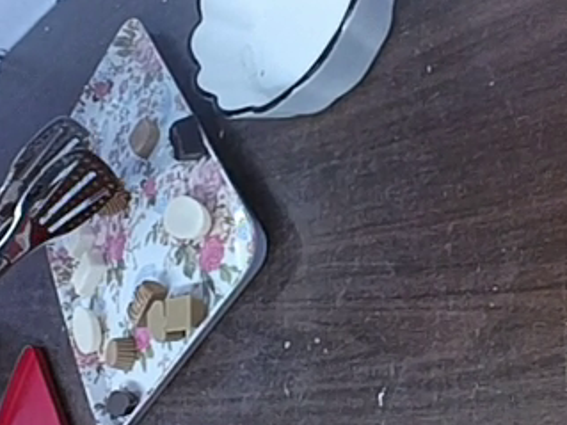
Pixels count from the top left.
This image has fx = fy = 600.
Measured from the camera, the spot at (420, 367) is 0.26 m away.
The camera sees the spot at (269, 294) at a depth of 0.34 m.
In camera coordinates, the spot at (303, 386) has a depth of 0.31 m.
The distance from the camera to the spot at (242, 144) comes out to 0.38 m.
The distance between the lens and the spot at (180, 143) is 0.38 m.
